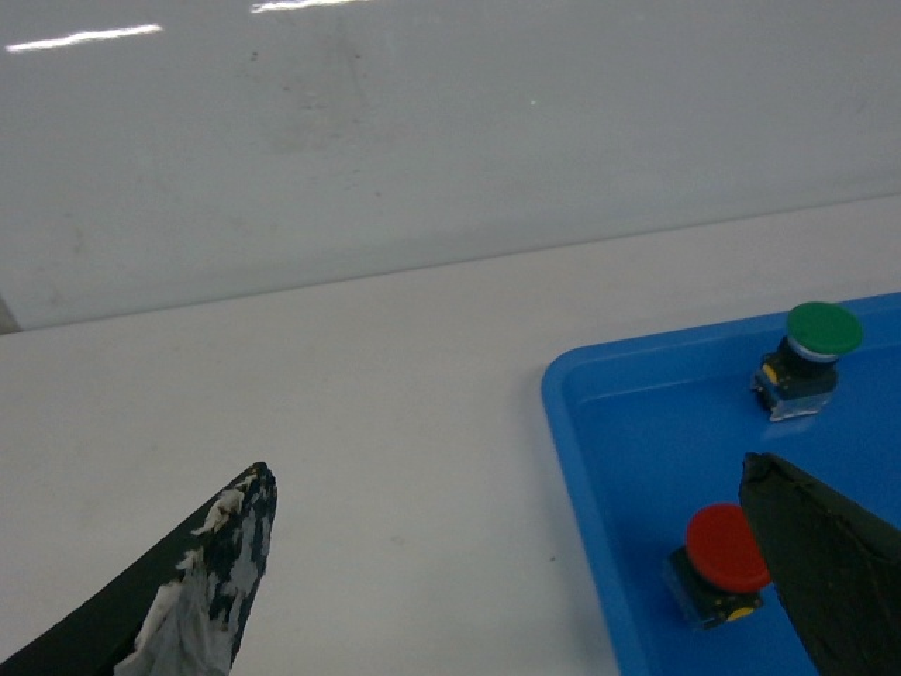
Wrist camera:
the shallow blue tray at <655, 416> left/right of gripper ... Right.
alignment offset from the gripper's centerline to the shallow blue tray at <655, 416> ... 11.6 centimetres right, 15.2 centimetres down.
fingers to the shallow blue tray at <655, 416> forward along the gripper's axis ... 21.8 centimetres.
